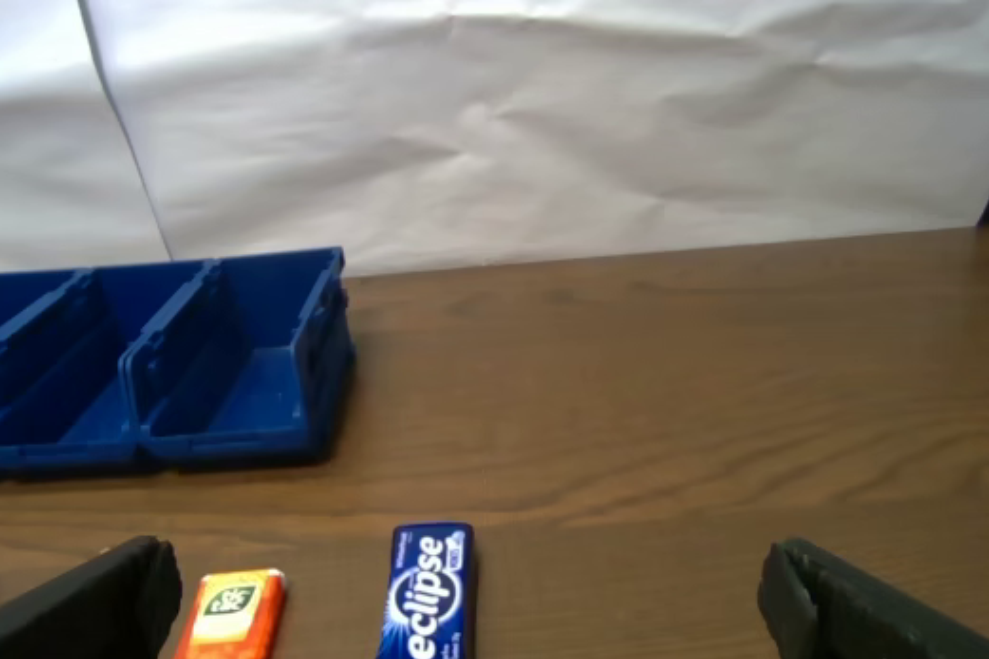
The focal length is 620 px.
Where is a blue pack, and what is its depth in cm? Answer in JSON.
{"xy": [426, 599], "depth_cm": 26.2}
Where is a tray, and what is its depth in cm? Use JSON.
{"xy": [124, 371], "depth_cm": 34.0}
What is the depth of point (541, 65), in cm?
52.0
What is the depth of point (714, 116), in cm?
54.9
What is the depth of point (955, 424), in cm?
37.0
